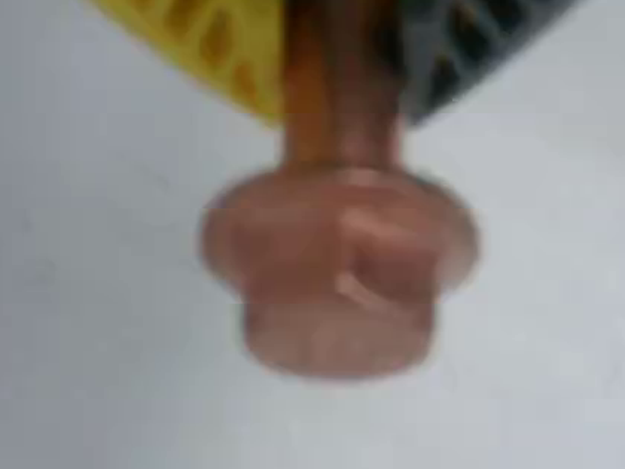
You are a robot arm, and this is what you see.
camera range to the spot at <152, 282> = 217 millimeters
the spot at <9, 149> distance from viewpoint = 223 millimeters
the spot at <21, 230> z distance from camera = 220 millimeters
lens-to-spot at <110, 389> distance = 213 millimeters
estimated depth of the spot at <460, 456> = 208 millimeters
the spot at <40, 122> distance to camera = 224 millimeters
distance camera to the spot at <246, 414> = 211 millimeters
